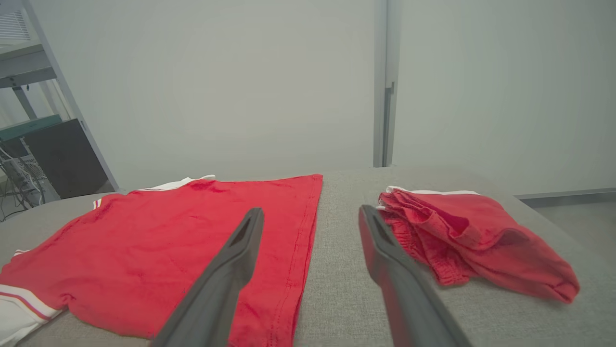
For my depth test, please say which of the spot at pixel x=153, y=55 and the spot at pixel x=517, y=163 is the farther object.
Options: the spot at pixel x=153, y=55 | the spot at pixel x=517, y=163

the spot at pixel x=517, y=163

Work out how far the spot at pixel x=153, y=55 is from the spot at pixel x=301, y=315.
Options: 80.1 cm | 51.6 cm

80.1 cm

what's the real distance the spot at pixel x=517, y=163 to the spot at pixel x=535, y=92
Options: 13.1 cm | 7.4 cm | 23.2 cm

23.2 cm

